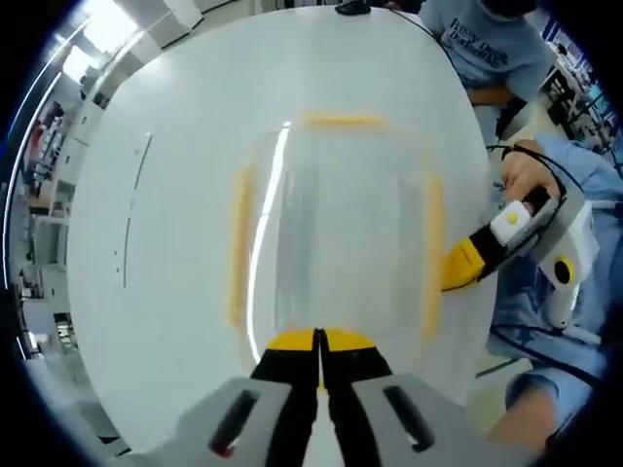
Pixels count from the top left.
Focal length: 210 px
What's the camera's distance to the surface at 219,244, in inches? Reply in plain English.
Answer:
The depth of the surface at 219,244 is 8.7 inches.
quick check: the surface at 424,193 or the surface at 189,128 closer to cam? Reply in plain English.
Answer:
Of the surface at 424,193 and the surface at 189,128, the shallower in depth is the surface at 424,193.
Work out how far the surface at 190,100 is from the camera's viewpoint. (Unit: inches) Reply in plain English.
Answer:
Measured from the camera, the surface at 190,100 is 10.7 inches away.
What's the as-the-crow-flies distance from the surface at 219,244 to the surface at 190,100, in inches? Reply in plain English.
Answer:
The distance of the surface at 219,244 from the surface at 190,100 is about 11.6 inches.
